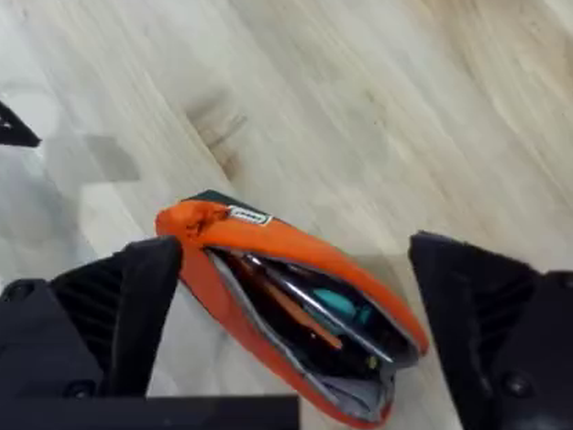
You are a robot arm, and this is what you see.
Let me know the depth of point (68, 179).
Around 0.466 m.
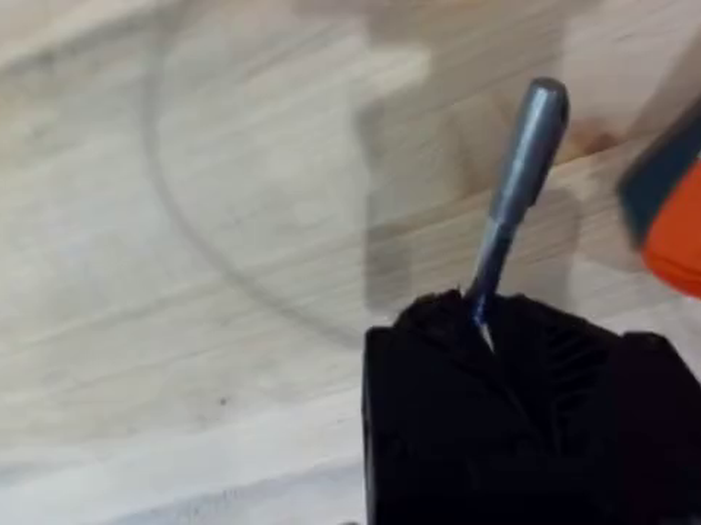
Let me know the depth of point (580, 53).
Around 0.244 m.
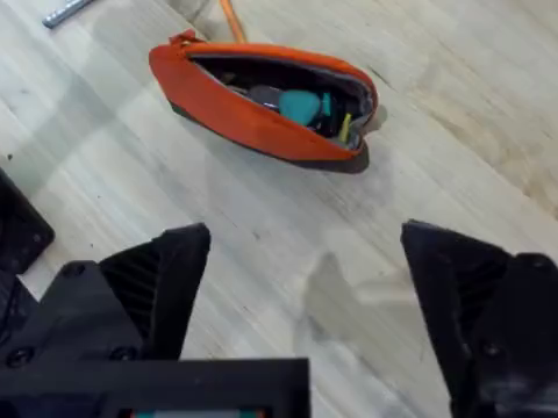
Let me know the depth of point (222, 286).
Around 0.459 m.
